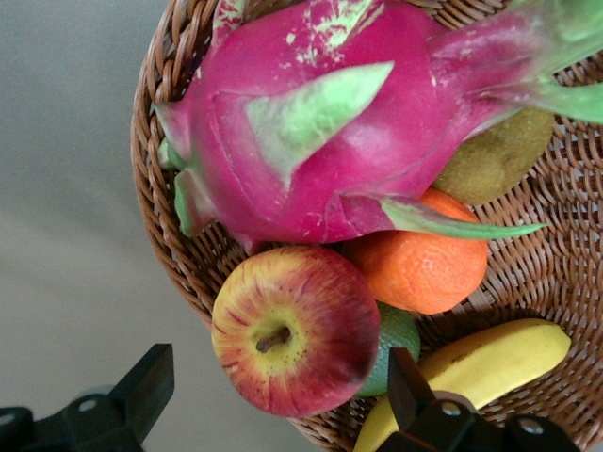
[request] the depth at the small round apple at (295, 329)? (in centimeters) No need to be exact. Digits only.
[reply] 14
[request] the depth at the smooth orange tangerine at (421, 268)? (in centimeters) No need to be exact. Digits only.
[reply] 17
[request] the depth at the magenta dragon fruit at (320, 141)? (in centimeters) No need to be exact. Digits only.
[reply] 10
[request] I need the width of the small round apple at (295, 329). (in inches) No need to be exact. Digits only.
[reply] 3
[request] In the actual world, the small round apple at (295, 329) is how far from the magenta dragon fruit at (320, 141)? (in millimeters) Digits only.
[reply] 75
